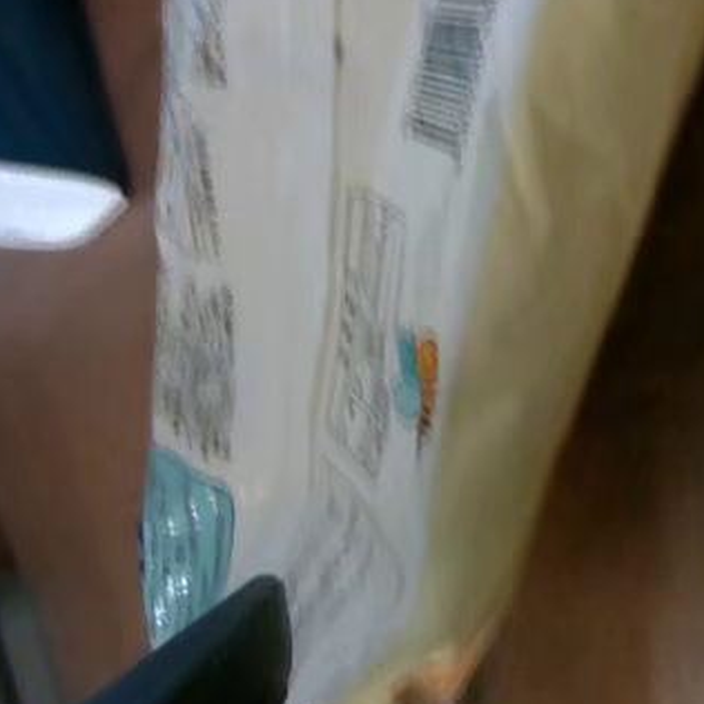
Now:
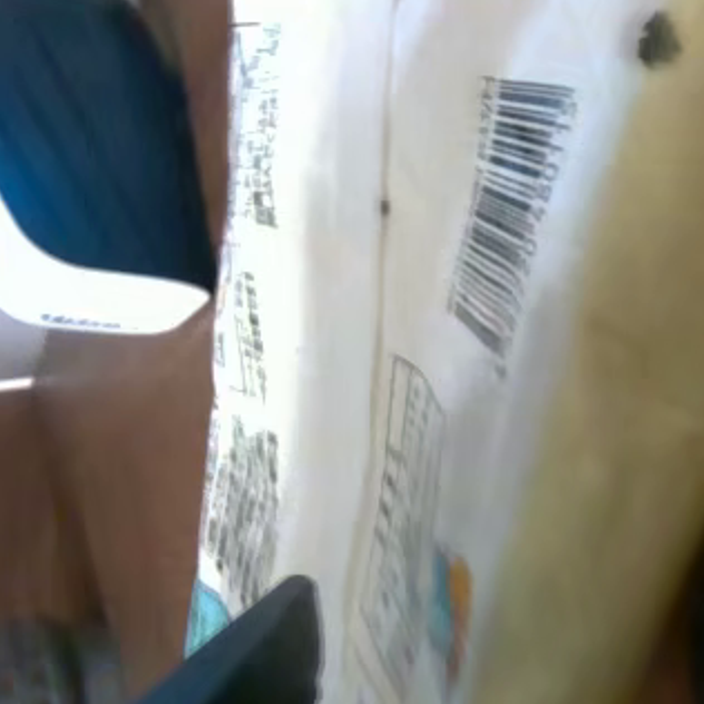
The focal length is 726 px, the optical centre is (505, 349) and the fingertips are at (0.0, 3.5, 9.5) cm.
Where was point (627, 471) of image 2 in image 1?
[564, 223]
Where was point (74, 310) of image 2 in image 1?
out of view
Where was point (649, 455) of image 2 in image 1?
[581, 211]
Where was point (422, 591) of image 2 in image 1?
[388, 379]
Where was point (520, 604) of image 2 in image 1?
[482, 349]
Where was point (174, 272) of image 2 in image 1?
[87, 165]
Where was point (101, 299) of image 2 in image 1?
[3, 201]
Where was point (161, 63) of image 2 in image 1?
out of view
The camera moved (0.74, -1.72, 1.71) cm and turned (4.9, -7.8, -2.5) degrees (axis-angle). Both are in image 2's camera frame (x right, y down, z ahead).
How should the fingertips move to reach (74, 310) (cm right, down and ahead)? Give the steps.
Match in image 1: out of view, so can't triangulate
Depth by eye ~ 24.7 cm
Right of the camera = (x - centre x) * depth / focal length = (74 - 505) * 24.7 / 726 = -14.7 cm
Down from the camera = (y - centre y) * depth / focal length = (310 - 349) * 24.7 / 726 = -1.3 cm
From the fingertips = (right, down, depth) - fingertips = (-14.7, -1.3, 24.7) - (0.0, 3.5, 9.5) = (-14.7, -4.8, 15.2) cm
Would closing now pinch that exact spot? no
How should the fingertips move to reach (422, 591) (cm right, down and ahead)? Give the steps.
Match in image 1: (388, 379)
Lens distortion: small
Without the rotation = (388, 379) rotated by (-4.9, 7.8, 2.5) degrees = (485, 438)
Disparity in y = 438 - 591 = -153 px
Pixels from centre = 438 - 349 = 89 px
Depth = (focal length * move down - pixels from centre * move ahead) / disparity = (726 * (-1.72) - 89 * 1.71) / (-153) = (-1248.72 - 152.19) / (-153) = -1400.91 / (-153) = 9.2 cm
Right of the camera = (x - centre x) * depth / focal length = (422 - 505) * 9.2 / 726 = -1.1 cm
Down from the camera = (y - centre y) * depth / focal length = (591 - 349) * 9.2 / 726 = 3.1 cm
From the fingertips = (right, down, depth) - fingertips = (-1.1, 3.1, 9.2) - (0.0, 3.5, 9.5) = (-1.1, -0.4, -0.3) cm
Would closing now pinch that exact spot? yes
